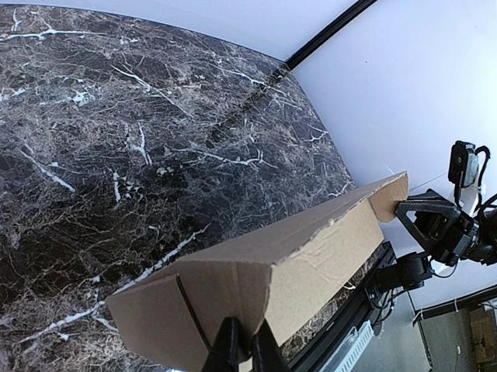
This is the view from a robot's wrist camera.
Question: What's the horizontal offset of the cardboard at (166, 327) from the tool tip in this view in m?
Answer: 0.044 m left.

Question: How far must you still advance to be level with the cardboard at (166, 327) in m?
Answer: 0.023 m.

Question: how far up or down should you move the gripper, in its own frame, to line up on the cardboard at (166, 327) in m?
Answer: 0.036 m down.

